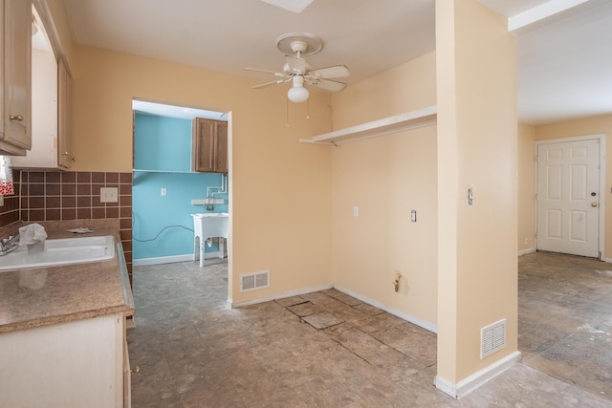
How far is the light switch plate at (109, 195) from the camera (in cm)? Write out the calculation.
Edges: (99, 195), (118, 195)
Actual size: about 16.2 cm
Size in pixels = 118 - 99 = 19 px
Focal length: about 320 px
Depth = focal length * actual size / size in pixels = 320 * 16.2 / 19 = 272.8 cm
